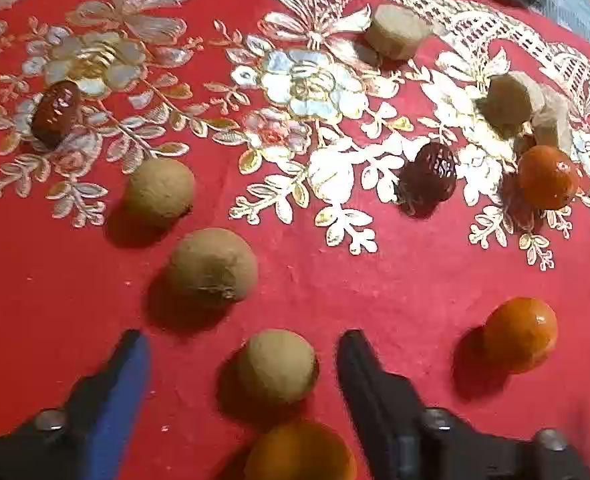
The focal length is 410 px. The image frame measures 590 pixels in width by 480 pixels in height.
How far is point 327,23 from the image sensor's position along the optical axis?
21.1 cm

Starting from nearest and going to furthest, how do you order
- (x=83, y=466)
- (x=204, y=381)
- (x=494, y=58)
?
1. (x=83, y=466)
2. (x=204, y=381)
3. (x=494, y=58)

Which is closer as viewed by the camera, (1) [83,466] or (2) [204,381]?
(1) [83,466]

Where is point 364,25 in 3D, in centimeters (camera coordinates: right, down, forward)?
(4.4, -12.5, 21.7)

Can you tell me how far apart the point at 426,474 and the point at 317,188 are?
0.396ft

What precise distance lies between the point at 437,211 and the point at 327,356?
3.28 inches

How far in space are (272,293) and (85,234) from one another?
0.242 ft

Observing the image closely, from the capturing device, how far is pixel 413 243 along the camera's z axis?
0.169 meters

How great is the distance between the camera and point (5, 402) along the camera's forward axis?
4.33 inches

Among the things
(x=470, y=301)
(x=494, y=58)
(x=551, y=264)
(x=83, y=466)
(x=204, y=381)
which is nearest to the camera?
(x=83, y=466)

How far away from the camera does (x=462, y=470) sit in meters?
0.063

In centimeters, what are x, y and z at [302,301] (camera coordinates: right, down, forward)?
(0.3, 2.2, 15.0)

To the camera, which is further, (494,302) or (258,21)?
(258,21)

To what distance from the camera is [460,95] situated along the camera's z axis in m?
0.214

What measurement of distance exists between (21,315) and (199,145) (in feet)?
0.322

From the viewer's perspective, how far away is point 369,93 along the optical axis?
0.196m

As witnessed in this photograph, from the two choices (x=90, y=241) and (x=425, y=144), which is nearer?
(x=90, y=241)

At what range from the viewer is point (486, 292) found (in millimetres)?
170

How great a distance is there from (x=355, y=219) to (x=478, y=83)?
0.139 m

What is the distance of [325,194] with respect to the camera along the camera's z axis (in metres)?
0.168

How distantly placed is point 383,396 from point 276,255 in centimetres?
7.7

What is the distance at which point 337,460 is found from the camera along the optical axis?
104mm

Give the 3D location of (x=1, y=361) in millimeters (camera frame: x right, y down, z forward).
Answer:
(-103, 45, 114)
